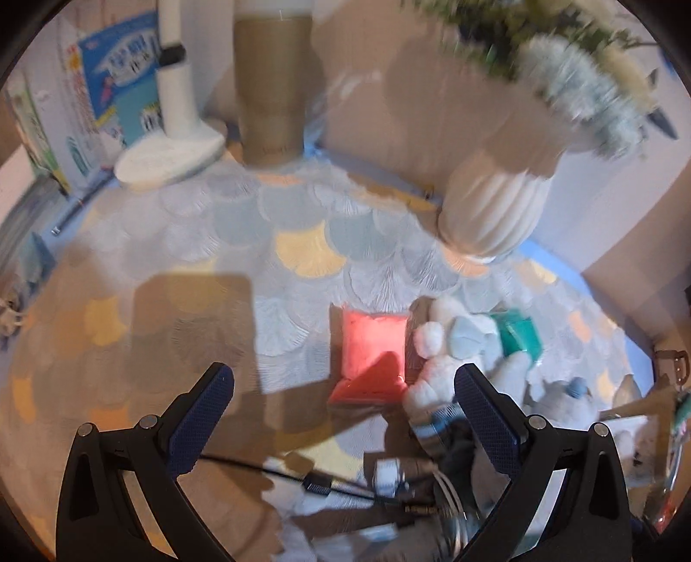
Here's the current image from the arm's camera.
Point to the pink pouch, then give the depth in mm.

<373, 350>, 157 millimetres

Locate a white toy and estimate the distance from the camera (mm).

<436, 381>, 144 millimetres

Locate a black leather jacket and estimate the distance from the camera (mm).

Not found.

